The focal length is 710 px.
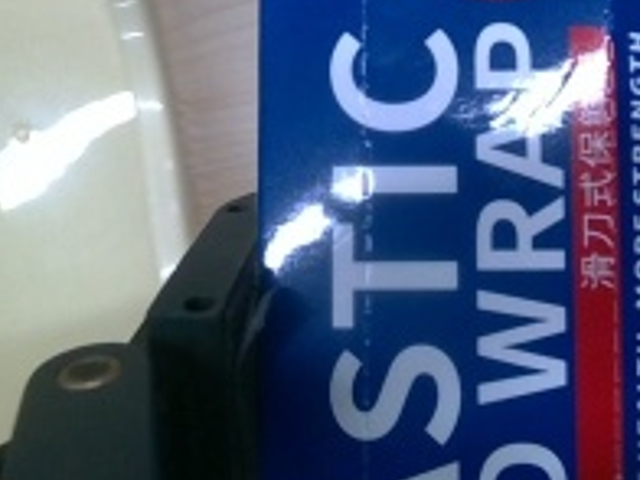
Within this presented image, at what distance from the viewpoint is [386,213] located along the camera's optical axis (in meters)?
0.084

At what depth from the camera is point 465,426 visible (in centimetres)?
8.2

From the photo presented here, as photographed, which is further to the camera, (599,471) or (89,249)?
(89,249)

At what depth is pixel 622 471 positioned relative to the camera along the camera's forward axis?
0.265 feet

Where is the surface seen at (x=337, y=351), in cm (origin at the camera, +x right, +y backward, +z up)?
(0.2, -8.4, -1.3)

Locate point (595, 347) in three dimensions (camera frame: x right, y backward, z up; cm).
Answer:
(3.2, -8.1, -1.3)

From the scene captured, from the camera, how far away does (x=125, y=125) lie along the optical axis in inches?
13.53

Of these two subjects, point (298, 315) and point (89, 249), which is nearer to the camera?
point (298, 315)

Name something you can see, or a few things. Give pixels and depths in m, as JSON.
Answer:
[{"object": "box", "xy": [471, 210], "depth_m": 0.083}]

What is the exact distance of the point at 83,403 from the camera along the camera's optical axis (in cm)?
6.7

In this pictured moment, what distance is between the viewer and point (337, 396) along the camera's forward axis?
0.276 ft

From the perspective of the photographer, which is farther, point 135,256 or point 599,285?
point 135,256

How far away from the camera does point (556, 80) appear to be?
0.270ft

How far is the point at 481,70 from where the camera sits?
0.083 metres

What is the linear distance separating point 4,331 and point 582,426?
12.60 inches

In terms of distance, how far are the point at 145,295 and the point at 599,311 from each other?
0.960 feet

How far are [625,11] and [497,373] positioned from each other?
4.6 centimetres

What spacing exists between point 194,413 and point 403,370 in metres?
0.024
